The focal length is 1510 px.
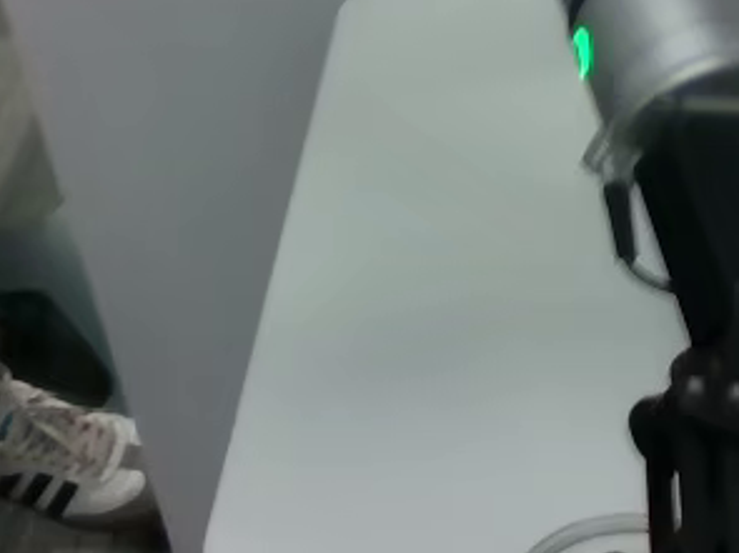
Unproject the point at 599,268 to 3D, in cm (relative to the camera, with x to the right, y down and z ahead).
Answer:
(9.0, -0.3, 59.0)

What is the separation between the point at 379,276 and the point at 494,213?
5.8cm

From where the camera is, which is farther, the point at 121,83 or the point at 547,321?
the point at 121,83

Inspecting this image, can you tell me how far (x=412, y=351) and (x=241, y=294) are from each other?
0.422 m

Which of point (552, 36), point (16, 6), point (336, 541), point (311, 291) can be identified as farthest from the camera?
point (16, 6)

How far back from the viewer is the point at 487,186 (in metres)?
0.638

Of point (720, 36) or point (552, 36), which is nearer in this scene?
point (720, 36)

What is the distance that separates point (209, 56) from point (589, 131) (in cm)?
27.8

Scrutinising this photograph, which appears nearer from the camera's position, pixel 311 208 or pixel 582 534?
pixel 582 534

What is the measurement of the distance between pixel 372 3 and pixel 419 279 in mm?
216

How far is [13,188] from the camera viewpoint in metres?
1.963

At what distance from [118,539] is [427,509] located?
1.048 meters

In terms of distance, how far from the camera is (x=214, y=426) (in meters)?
1.076

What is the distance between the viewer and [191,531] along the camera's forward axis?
45.72 inches

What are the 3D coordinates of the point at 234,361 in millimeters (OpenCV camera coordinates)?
(-91, 57, 1022)

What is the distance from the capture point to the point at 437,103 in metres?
0.688

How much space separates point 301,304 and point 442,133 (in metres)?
0.121

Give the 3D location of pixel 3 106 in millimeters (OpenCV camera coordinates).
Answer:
(-509, -238, 2118)

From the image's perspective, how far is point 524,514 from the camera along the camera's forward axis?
0.504 m

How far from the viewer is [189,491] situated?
3.720 feet

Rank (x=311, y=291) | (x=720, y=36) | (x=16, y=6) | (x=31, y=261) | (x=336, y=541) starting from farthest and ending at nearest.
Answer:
(x=31, y=261) > (x=16, y=6) > (x=311, y=291) > (x=336, y=541) > (x=720, y=36)

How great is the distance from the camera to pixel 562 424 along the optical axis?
531mm

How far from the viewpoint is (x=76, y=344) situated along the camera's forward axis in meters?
1.687
